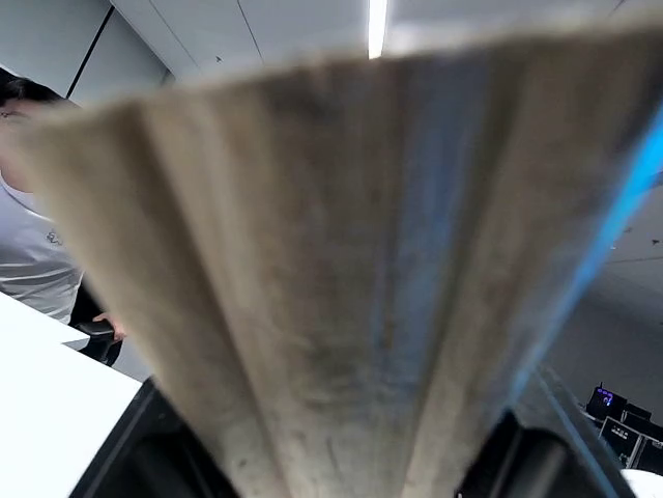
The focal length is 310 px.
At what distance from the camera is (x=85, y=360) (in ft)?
2.015

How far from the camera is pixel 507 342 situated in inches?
1.74

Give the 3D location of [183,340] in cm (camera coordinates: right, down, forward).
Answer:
(-2.3, 1.0, 4.6)

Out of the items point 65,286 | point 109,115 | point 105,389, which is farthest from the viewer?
point 65,286

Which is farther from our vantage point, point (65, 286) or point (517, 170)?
point (65, 286)

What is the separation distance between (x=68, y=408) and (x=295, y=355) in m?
0.632

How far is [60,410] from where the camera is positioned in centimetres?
46.9

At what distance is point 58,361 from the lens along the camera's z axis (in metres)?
0.576

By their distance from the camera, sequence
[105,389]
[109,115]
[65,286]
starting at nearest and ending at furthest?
1. [109,115]
2. [105,389]
3. [65,286]

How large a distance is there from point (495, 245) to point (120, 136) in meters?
0.051

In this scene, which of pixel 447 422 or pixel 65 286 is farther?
pixel 65 286

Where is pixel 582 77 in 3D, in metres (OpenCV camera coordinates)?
(0.030, -0.024, 0.039)

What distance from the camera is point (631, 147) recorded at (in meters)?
0.041

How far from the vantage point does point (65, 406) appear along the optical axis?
48.0 centimetres

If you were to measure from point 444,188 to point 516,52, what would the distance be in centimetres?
1.8

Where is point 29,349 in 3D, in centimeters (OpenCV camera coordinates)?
(-57.3, 14.5, 57.1)

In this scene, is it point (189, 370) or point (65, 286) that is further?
point (65, 286)

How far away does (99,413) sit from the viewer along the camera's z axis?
0.499 m

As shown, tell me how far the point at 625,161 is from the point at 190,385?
6.9 centimetres

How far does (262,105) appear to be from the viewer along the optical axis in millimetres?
39

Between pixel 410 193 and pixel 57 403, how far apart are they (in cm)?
66.2

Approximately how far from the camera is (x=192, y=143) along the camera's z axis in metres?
0.041
